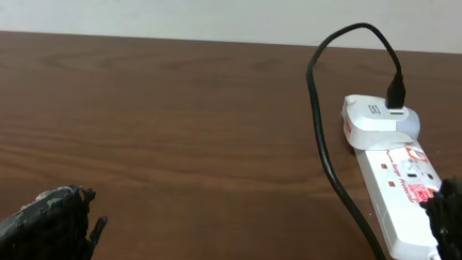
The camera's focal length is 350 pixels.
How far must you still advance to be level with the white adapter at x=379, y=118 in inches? Roughly 8.8 in.
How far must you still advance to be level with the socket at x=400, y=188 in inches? Roughly 6.5 in.
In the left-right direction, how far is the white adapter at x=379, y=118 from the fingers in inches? For the white adapter at x=379, y=118: 4.8 in right.
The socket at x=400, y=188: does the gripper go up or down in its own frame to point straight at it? It's down.
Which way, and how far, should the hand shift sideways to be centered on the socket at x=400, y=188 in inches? I'd say 5.0 in right.
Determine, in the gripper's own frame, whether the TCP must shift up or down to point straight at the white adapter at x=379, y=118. Move the gripper down.
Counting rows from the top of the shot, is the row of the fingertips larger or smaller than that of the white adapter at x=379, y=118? The row number is larger for the fingertips.
